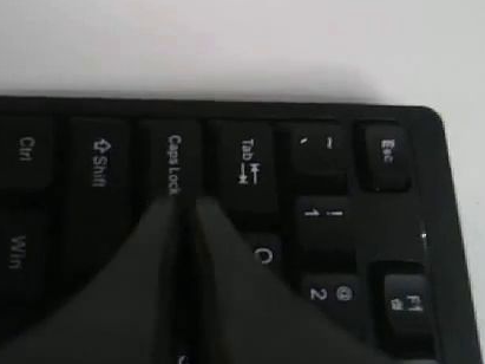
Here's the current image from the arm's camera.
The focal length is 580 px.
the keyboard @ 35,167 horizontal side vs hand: left
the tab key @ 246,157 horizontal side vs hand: right
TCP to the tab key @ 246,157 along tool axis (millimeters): 35
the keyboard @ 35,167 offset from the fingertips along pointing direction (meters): 0.030
